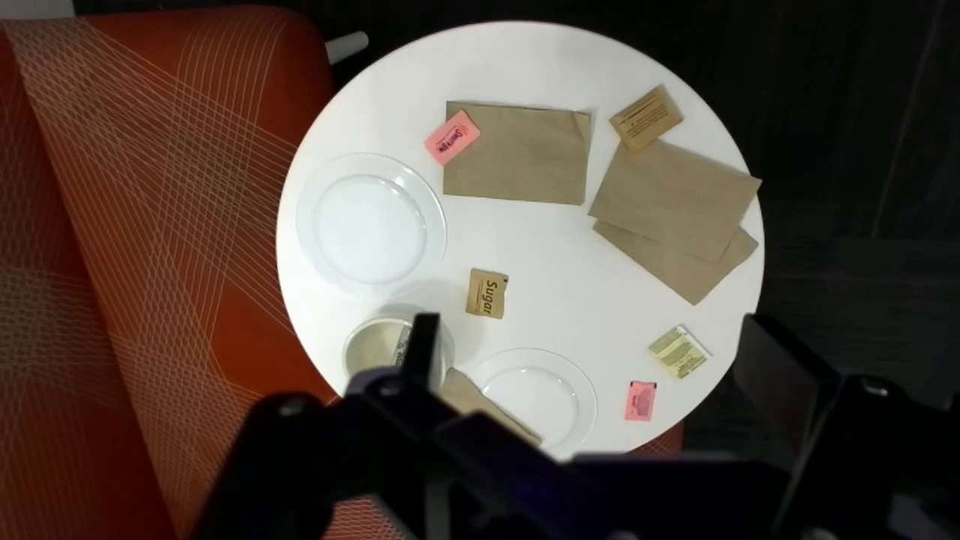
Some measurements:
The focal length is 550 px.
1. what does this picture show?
it's a top-down view of a round white table with plates, a cup, napkins and sweetener packets on it, with a black gripper in the foreground.
2. The yellow-green packet @ (679, 352) width, in cm? Number only.
5.5
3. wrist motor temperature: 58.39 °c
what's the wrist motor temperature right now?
58.39 °c
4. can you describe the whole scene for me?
a round white table is seen from above, with clear plates, a cup, brown napkins and a few small pink, brown and yellow-green packets scattered on it. an orange-red seat with a pattern of thin pale lines is on the left, and the floor is dark. black parts of the gripper cover the bottom of the view.
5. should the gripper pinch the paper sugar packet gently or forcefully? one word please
gently
